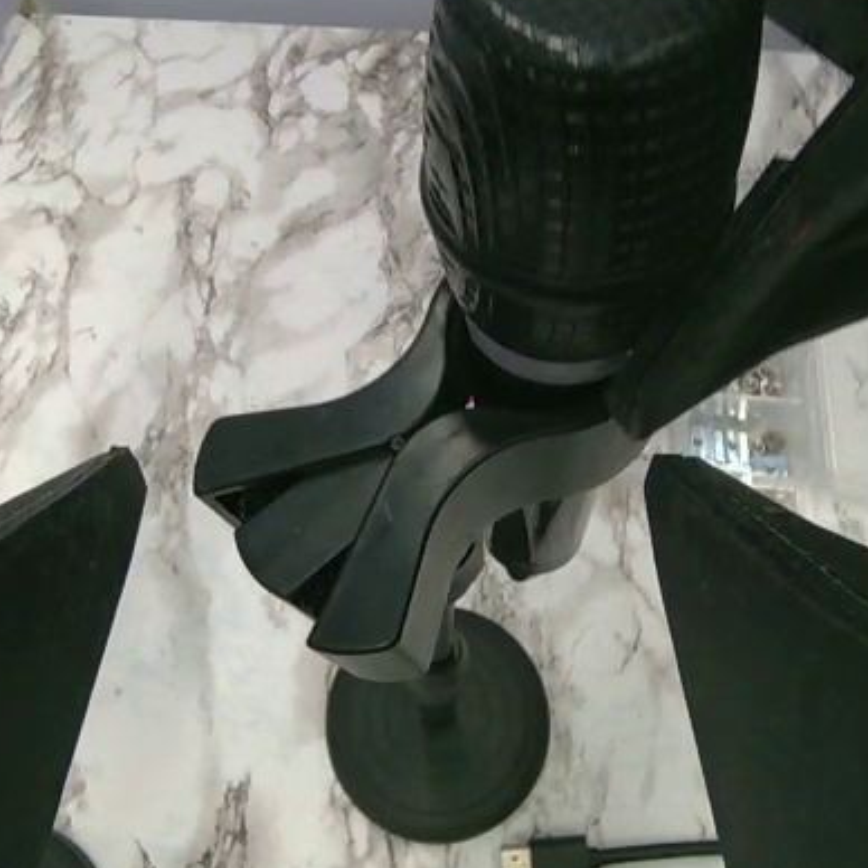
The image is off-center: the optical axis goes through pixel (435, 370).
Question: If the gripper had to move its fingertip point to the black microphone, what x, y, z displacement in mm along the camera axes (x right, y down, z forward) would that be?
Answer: [23, -50, -58]

